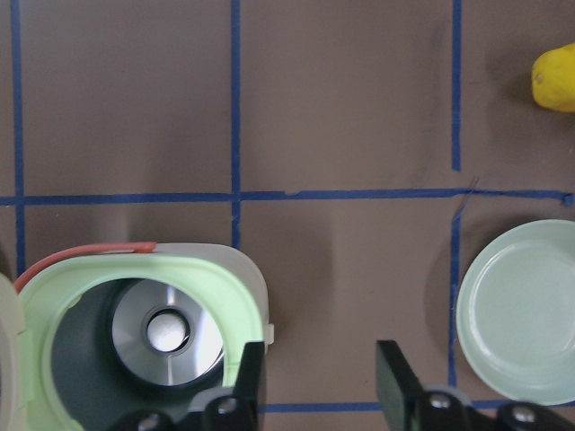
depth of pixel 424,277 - 18.3in
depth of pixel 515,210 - 18.2in
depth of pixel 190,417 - 4.6in
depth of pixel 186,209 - 18.3in
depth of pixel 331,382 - 18.4in
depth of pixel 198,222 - 18.3in
